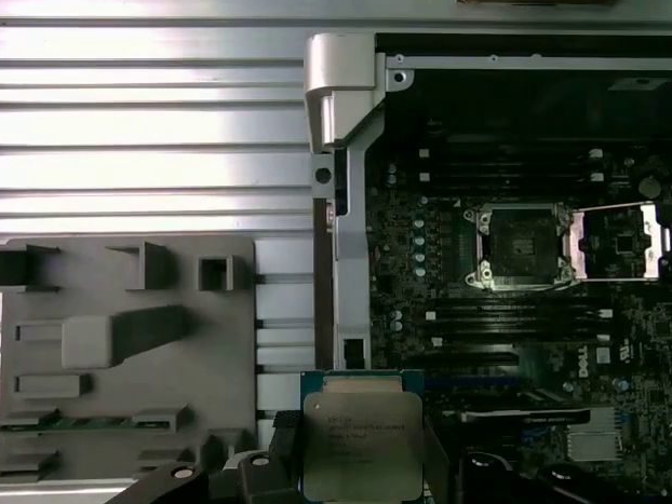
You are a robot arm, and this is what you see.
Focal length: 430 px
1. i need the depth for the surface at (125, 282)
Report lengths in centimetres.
~37.4 cm.
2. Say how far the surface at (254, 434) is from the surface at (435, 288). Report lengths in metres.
~0.201 m.
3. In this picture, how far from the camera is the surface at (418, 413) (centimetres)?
~15.0 cm.
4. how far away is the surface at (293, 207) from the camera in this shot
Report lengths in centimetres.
~38.9 cm.
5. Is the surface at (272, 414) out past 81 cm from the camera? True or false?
False.
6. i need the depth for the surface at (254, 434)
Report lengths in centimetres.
~36.8 cm.
